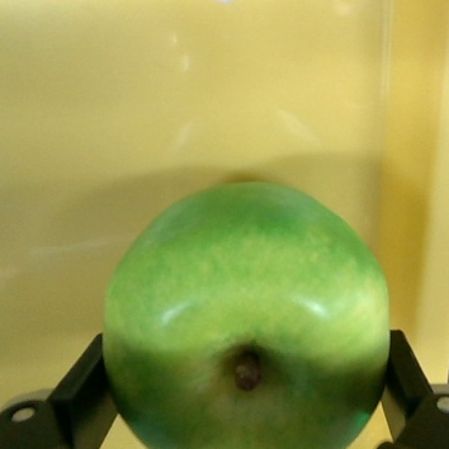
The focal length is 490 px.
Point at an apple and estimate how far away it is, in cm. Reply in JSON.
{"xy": [247, 326], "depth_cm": 11.7}
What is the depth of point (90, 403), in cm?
12.5
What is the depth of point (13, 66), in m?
0.153
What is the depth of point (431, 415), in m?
0.104
